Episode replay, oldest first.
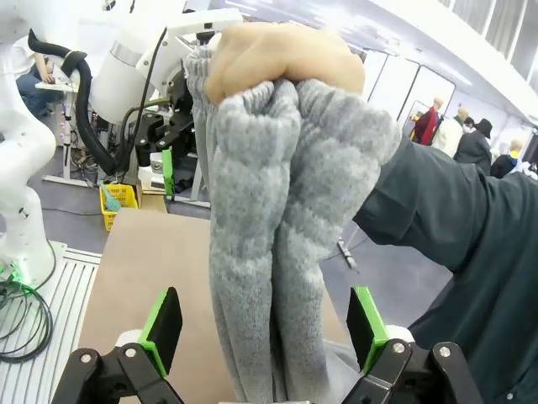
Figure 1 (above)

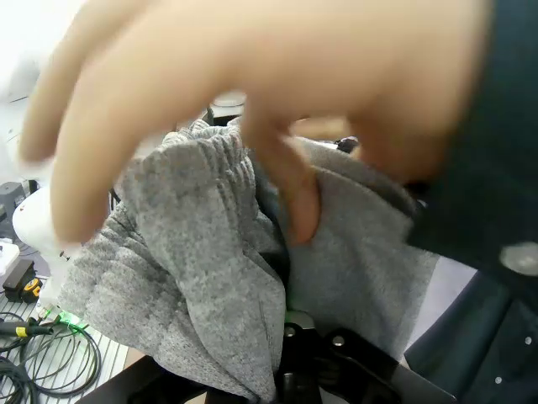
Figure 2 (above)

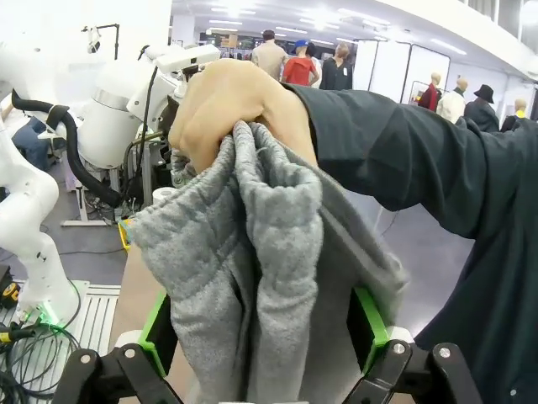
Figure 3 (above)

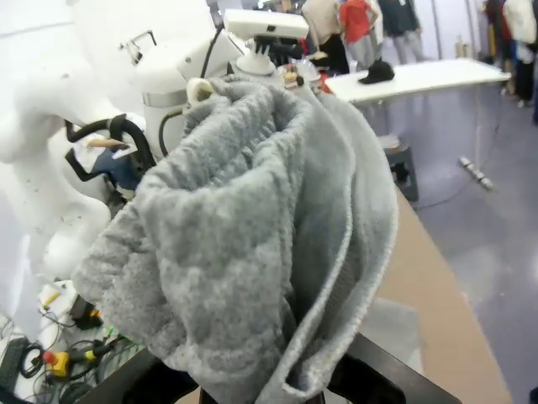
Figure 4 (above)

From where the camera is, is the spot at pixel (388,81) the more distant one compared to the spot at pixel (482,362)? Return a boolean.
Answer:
true
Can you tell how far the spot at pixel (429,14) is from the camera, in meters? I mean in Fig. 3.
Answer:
3.29 metres
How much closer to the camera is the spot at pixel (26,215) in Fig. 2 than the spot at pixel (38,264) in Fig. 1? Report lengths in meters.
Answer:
0.13 metres
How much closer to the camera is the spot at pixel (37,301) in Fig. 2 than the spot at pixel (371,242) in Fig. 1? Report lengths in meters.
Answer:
2.18 metres
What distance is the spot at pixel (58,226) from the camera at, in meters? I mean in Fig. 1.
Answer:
1.79 metres
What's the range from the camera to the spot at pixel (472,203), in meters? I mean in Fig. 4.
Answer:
1.76 metres
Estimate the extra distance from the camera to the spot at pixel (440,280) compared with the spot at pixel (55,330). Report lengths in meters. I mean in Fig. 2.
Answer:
1.63 metres
